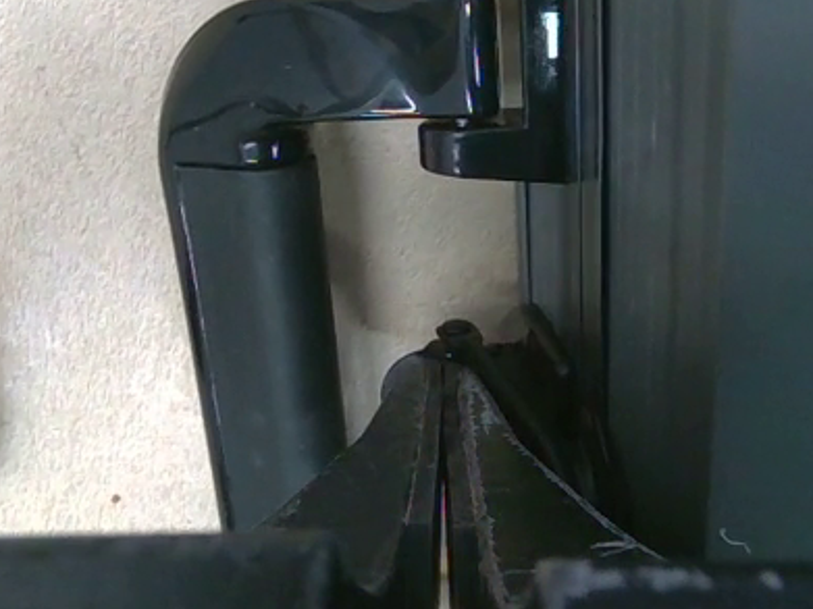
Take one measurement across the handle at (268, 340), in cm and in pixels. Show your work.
Real size ≈ 2.4 cm
Opposite edges: (193, 350), (334, 333)
Size in pixels = sqrt((334 - 193)^2 + (350 - 333)^2) = 142 px
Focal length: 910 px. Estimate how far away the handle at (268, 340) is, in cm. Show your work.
Depth = focal length * real size / size in pixels = 910 * 2.4 / 142 = 15.4 cm
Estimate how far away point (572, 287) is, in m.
0.128
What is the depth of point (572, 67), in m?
0.114
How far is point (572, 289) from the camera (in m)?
0.128
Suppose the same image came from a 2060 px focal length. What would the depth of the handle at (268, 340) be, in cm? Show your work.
Depth = focal length * real size / size in pixels = 2060 * 2.4 / 142 = 34.8 cm
